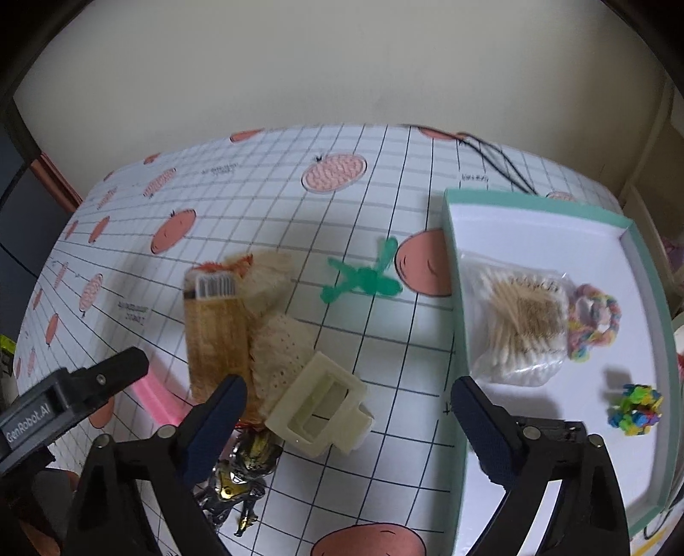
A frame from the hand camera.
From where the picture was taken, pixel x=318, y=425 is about 0.147 meters away.
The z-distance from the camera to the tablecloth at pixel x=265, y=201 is 0.243 meters.
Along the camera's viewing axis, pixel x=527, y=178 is 0.214 meters out.
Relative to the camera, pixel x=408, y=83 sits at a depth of 0.268 meters.
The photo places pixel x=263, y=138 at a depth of 0.311 meters.
